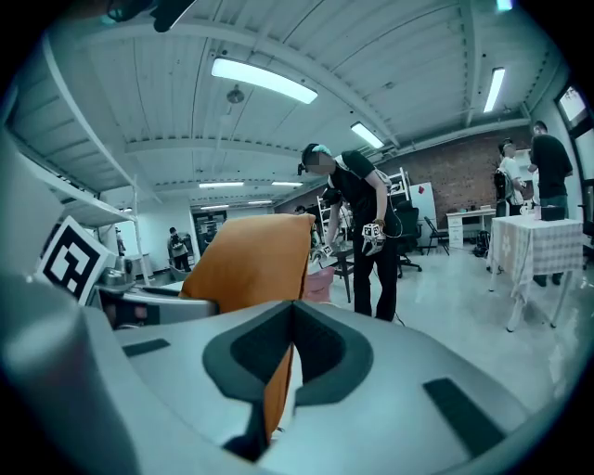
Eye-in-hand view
> how far past the point at x=368, y=139 is the point at x=174, y=181, depth-wise
Give it in meters.
0.65
> quick check: the point at x=223, y=116 or the point at x=374, y=143 closer to cam?
point at x=223, y=116
> How far back from the lens is the point at x=287, y=134 in meters?
2.39
> Kindly provide the distance between the point at x=374, y=143 and the point at x=410, y=242. Give it in meters.
2.12
> How much further from the lens than the point at x=410, y=242 is the point at x=297, y=148 in meters?
1.30
